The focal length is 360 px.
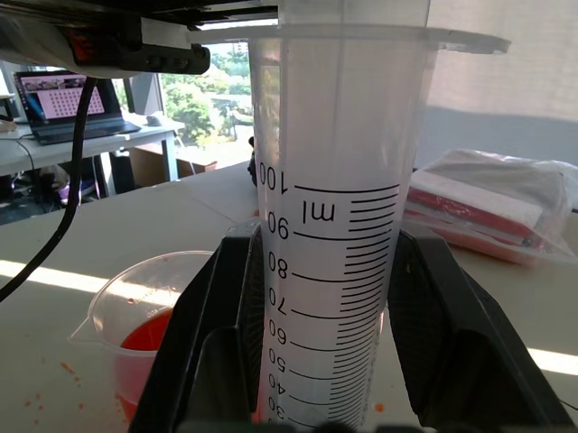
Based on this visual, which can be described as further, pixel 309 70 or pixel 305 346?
pixel 305 346

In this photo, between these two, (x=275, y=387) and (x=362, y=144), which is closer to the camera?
(x=362, y=144)

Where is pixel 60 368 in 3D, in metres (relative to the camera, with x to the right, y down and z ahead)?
(-0.184, 0.123, 0.284)

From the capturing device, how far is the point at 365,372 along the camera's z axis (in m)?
0.095

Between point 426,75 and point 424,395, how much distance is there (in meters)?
0.061

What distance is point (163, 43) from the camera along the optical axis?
0.360 ft

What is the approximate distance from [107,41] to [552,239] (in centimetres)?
43.8

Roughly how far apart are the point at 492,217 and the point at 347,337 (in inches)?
15.28

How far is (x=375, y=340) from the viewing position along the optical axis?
93 mm

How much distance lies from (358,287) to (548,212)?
43.8cm

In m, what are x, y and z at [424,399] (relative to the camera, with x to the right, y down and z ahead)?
(0.026, 0.035, 0.067)

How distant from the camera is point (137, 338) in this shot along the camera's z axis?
0.736ft

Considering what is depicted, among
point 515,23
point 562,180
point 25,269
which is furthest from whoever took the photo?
point 515,23

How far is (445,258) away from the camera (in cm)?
7.1

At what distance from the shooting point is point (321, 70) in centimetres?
6.2

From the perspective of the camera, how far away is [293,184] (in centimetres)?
7.1

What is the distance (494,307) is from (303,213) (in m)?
0.038

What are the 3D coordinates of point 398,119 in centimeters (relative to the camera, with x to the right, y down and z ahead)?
(2.1, -1.9, 6.7)

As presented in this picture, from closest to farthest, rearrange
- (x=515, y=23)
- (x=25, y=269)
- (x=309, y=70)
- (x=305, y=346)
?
1. (x=309, y=70)
2. (x=305, y=346)
3. (x=25, y=269)
4. (x=515, y=23)

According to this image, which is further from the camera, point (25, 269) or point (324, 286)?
point (25, 269)

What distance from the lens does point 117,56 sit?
0.108 metres

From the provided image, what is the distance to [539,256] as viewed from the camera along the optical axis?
0.371 metres
